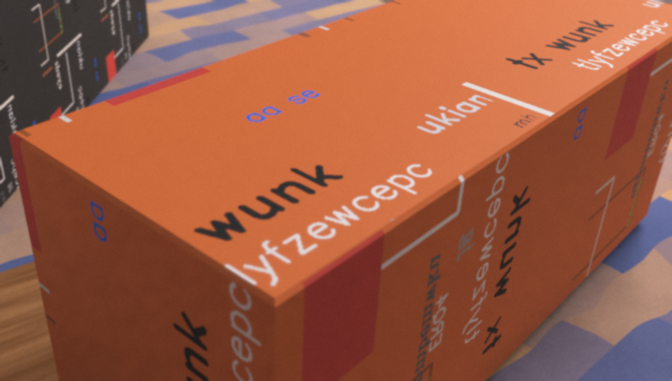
depth reading for the spot at <81, 134>: 5.8 inches
camera proximity the spot at <319, 123> vs the spot at <139, 252>: The spot at <139, 252>
the spot at <125, 202> camera distance: 5.0 inches
distance camera to the spot at <654, 21>: 8.7 inches
the spot at <533, 59> or the spot at <667, 209> nearer camera: The spot at <533, 59>
Euclidean distance the spot at <139, 252> to the spot at <319, 123>: 1.8 inches
distance the spot at <125, 202> to the spot at <667, 209>: 8.5 inches
